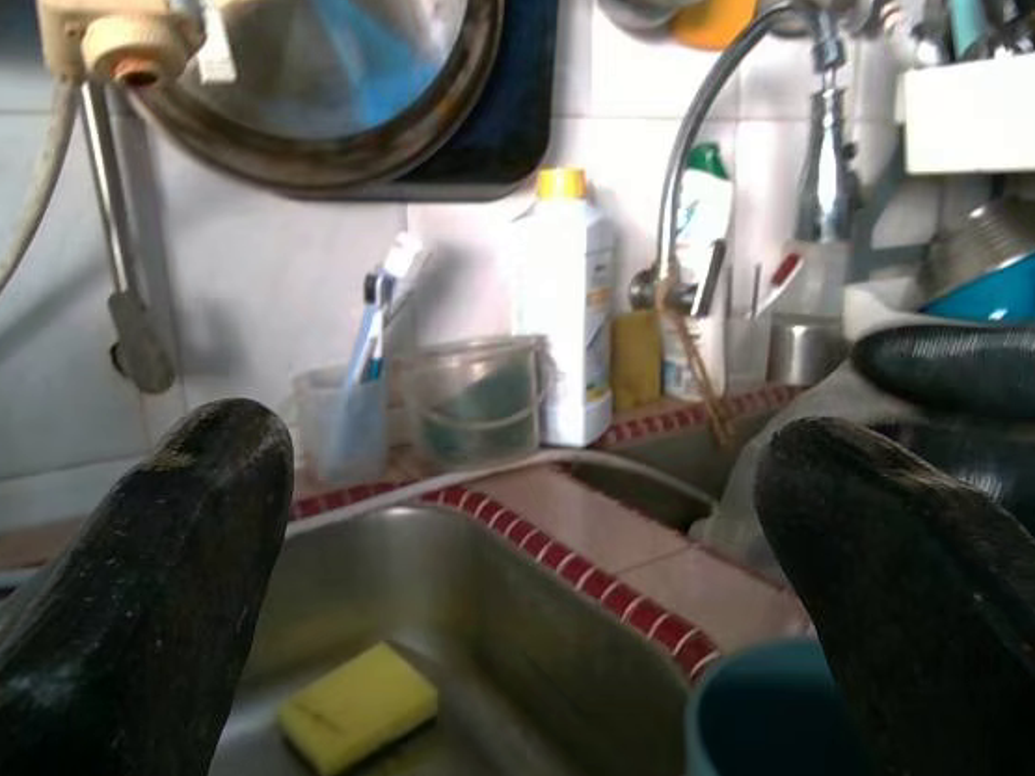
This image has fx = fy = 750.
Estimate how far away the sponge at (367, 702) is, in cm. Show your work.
Physical span ≈ 9.5 cm
Edge pixels: (295, 747), (417, 673)
Span in pixels = √((417 − 295)² + (747 − 673)²) = 143 px
Depth = focal length × physical span ÷ span in pixels = 750 × 9.5 ÷ 143 = 49.8 cm
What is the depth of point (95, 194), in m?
0.485
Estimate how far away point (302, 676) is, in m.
0.533
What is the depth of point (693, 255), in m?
0.701
